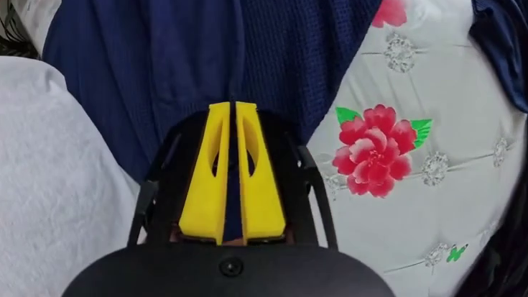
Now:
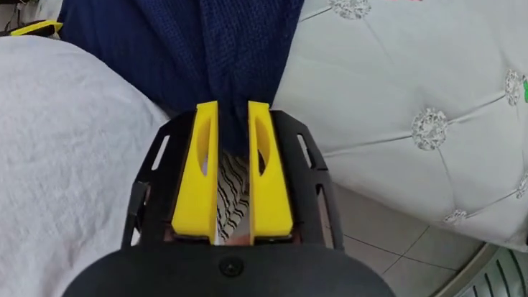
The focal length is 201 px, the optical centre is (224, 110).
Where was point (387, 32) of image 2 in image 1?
[340, 219]
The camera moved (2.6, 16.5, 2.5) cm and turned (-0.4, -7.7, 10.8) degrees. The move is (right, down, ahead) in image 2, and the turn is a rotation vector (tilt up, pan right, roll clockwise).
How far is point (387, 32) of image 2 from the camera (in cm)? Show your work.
Match in image 1: (340, 219)
Lens distortion: too large to triangulate
Depth ≈ 14.2 cm
